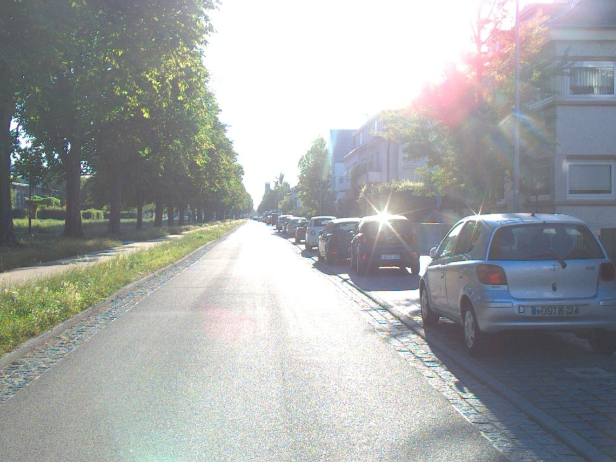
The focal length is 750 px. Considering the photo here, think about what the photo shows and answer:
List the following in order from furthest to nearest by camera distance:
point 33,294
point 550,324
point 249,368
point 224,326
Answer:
point 33,294 → point 224,326 → point 550,324 → point 249,368

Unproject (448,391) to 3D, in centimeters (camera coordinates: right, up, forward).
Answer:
(122, -133, 661)

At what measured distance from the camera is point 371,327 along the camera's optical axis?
10378 millimetres

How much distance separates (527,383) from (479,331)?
2.86ft

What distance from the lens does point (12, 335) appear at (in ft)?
27.9

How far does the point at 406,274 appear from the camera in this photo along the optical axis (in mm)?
18879

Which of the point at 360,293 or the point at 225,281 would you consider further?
the point at 225,281

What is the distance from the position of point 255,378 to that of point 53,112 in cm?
2788

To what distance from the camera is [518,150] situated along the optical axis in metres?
23.7

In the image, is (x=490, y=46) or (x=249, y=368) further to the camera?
(x=490, y=46)

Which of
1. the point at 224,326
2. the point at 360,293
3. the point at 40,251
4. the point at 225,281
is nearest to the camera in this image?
the point at 224,326

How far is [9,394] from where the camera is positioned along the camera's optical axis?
640 centimetres

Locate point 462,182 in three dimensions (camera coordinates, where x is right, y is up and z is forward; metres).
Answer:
(4.59, 1.39, 22.57)

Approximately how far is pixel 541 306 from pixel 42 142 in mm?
33709

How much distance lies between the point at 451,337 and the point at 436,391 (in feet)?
9.78

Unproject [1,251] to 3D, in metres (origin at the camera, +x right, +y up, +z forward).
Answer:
(-9.28, -0.60, 22.33)

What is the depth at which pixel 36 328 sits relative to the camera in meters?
9.14

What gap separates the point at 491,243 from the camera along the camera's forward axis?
27.5 feet

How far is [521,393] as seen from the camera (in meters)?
6.63

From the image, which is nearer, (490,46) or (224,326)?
(224,326)

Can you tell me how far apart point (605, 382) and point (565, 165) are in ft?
61.5

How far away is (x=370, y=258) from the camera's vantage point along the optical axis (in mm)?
19199

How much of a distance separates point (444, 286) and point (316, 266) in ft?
43.6
